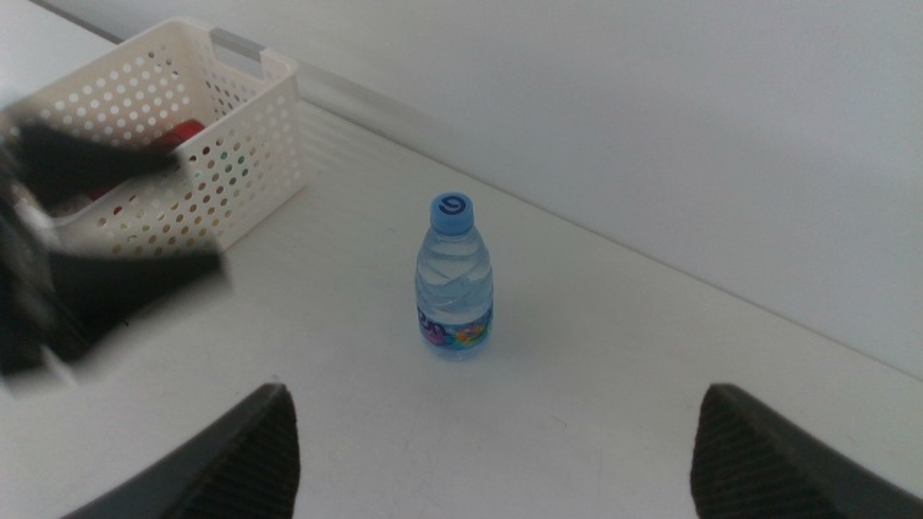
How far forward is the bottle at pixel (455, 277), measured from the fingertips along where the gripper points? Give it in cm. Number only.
36.1
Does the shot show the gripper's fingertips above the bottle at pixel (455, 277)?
no
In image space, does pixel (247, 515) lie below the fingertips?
yes
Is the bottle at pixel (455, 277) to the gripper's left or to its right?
left
